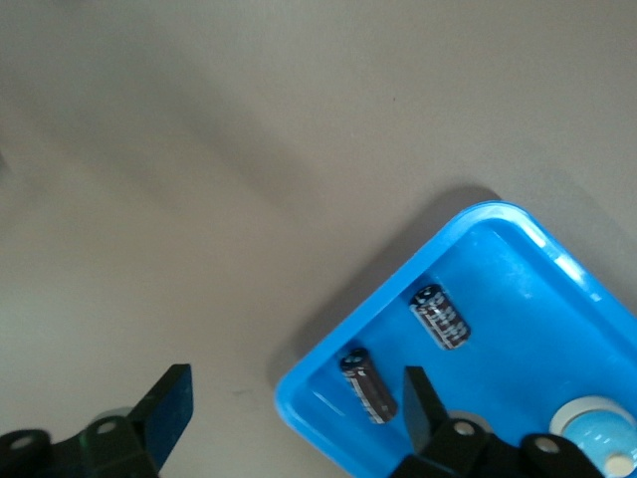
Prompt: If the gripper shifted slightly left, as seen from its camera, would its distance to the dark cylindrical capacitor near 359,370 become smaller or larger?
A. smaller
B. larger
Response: B

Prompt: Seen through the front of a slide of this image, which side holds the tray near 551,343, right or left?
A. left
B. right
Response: B

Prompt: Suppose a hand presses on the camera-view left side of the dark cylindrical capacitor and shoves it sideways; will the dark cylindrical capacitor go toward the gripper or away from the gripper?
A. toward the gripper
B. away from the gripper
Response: B

